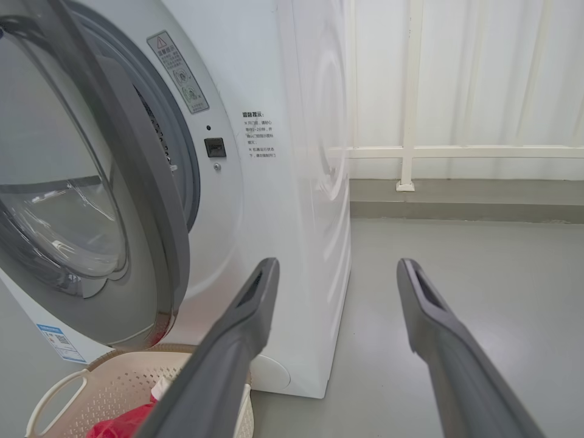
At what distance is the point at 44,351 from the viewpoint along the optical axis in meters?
0.75

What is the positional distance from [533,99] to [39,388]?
1.59 m

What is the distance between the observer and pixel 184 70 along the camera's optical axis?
31.4 centimetres

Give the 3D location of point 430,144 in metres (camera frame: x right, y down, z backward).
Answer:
(0.547, -0.297, -1.129)

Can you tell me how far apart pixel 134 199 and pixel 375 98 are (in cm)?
105.2

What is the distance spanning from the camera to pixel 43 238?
453mm

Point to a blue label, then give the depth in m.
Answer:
(58, 341), 0.637 m

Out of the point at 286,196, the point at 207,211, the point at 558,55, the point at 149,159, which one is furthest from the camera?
the point at 558,55

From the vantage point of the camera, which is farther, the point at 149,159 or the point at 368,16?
the point at 368,16

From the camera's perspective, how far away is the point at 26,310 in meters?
0.61

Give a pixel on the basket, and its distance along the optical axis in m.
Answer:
(115, 390), 0.524 m

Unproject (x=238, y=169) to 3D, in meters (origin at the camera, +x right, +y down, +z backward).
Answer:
(-0.060, -0.056, -0.347)

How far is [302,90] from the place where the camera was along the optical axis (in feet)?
1.04

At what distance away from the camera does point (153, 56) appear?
0.32 m

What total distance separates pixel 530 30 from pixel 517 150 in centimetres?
38.7

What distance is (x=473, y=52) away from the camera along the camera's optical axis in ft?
3.08

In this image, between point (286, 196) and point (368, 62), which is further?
point (368, 62)

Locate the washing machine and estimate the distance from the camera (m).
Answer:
[279, 182], 0.325 m

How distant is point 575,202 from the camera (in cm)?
91.0

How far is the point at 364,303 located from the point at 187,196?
0.52 meters
